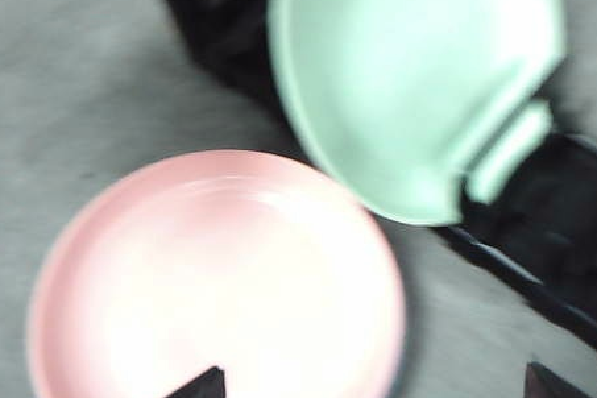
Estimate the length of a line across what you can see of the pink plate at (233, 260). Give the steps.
True size ~ 20.1 cm
Edge pixels: (51, 250), (388, 391)
Size in pixels = sqrt((388 - 51)**2 + (391 - 250)**2) = 365 px
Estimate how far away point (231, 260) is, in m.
0.36
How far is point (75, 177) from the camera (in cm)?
40.3
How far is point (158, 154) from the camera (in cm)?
40.9
